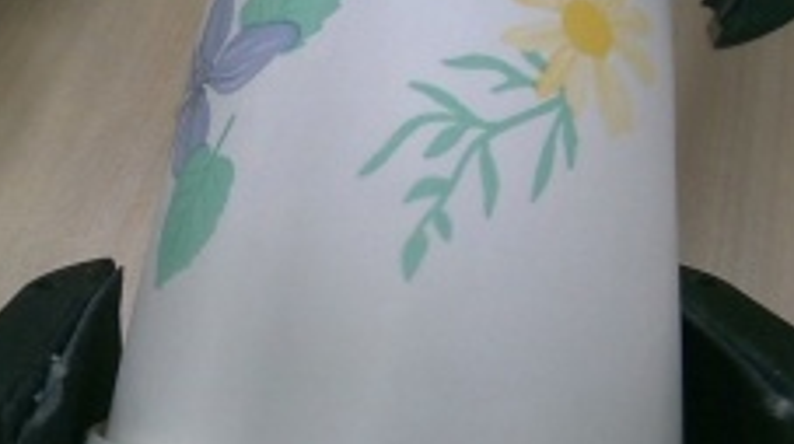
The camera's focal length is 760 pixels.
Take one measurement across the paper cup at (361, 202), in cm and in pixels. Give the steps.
Real size ≈ 4.3 cm
Opposite edges: (166, 202), (673, 202)
Size in the image = 673 − 166 = 507 px
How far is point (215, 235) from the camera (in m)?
0.061
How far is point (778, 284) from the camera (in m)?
0.159
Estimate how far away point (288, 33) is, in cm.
6.2
